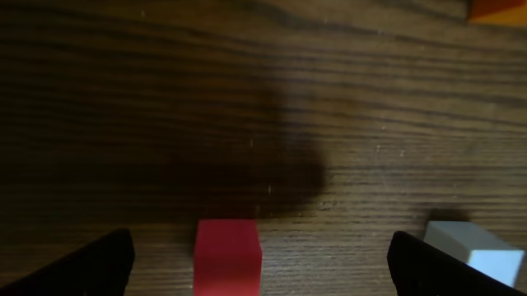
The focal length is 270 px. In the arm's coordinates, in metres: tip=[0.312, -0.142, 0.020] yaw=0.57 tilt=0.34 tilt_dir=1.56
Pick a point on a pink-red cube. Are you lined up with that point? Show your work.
Pink-red cube: at (228, 255)
Going straight down, the gripper lands at: (251, 219)
Error right in the picture ≈ -0.010 m
Error up in the picture ≈ -0.005 m
Picture right, in the arm's axes = (cos(yaw), sin(yaw)) = (cos(0.57), sin(0.57)) = (0.842, 0.540)
Picture up, in the arm's axes = (-sin(yaw), cos(yaw)) = (-0.540, 0.842)
Move = error right × picture right + error up × picture up = -0.010 × (0.842, 0.540) + (-0.005) × (-0.540, 0.842) = (-0.006, -0.010) m
Goal = tip + move = (0.312, -0.142) + (-0.006, -0.010) = (0.306, -0.152) m
Distance to move = √((-0.006)² + (-0.010)²) = 0.012 m
Lined up (within 0.02 m)? 0.012 < 0.02, so yes
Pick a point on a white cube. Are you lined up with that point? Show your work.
White cube: at (477, 252)
Going straight down, the gripper lands at: (251, 219)
Error right in the picture ≈ 0.098 m
Error up in the picture ≈ -0.014 m
Picture right, in the arm's axes = (cos(yaw), sin(yaw)) = (cos(0.57), sin(0.57)) = (0.842, 0.540)
Picture up, in the arm's axes = (-sin(yaw), cos(yaw)) = (-0.540, 0.842)
Move = error right × picture right + error up × picture up = 0.098 × (0.842, 0.540) + (-0.014) × (-0.540, 0.842) = (0.090, 0.041) m
Goal = tip + move = (0.312, -0.142) + (0.090, 0.041) = (0.402, -0.101) m
Distance to move = √(0.090² + 0.041²) = 0.099 m
Lined up (within 0.02 m)? 0.099 ≥ 0.02, so no
